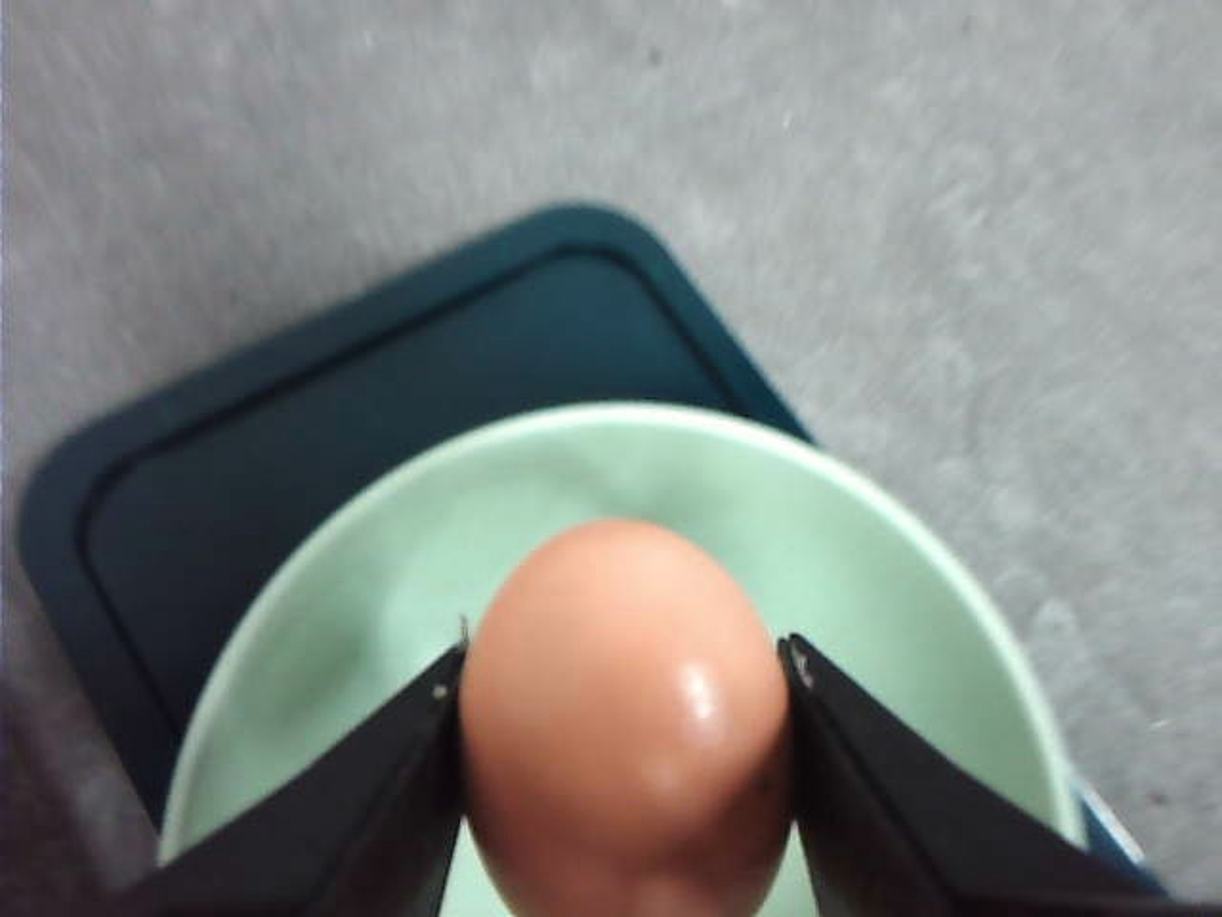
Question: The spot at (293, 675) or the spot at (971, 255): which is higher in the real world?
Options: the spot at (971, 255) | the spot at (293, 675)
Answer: the spot at (293, 675)

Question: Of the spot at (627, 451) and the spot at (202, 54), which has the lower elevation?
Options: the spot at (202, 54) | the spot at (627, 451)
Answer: the spot at (202, 54)

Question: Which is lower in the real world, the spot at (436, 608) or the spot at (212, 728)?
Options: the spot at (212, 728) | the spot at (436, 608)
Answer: the spot at (436, 608)

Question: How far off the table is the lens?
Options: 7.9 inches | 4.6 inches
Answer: 7.9 inches

